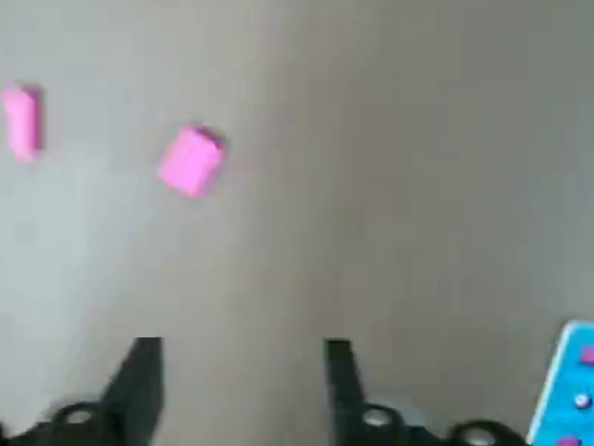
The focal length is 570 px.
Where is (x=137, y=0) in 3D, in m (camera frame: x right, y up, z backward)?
(-0.090, 0.125, -0.309)

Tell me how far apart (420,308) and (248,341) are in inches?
4.40

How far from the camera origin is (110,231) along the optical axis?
1.136 ft

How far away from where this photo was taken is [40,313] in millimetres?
360

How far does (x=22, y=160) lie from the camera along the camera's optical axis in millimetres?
331

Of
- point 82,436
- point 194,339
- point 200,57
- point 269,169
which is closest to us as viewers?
point 82,436

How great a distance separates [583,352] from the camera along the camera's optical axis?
383 mm

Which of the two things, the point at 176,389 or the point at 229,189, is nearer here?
the point at 229,189

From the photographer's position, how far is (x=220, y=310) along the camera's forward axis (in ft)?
1.20

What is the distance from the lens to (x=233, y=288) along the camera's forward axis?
360mm

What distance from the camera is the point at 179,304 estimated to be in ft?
1.19

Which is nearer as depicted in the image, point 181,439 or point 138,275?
point 138,275

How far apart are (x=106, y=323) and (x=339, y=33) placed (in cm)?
23.0

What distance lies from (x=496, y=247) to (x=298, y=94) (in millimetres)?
156

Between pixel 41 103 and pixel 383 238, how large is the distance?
220 mm

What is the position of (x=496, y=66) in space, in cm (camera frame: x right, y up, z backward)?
(11.6, 9.1, -32.9)

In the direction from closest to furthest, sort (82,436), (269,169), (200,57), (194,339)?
(82,436) < (200,57) < (269,169) < (194,339)

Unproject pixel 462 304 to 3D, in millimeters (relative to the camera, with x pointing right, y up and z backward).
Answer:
(105, -51, -371)

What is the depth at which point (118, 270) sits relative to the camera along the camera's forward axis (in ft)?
1.16

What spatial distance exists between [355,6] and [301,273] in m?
0.16

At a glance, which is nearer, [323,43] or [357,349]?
[323,43]

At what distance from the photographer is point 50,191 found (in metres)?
0.34
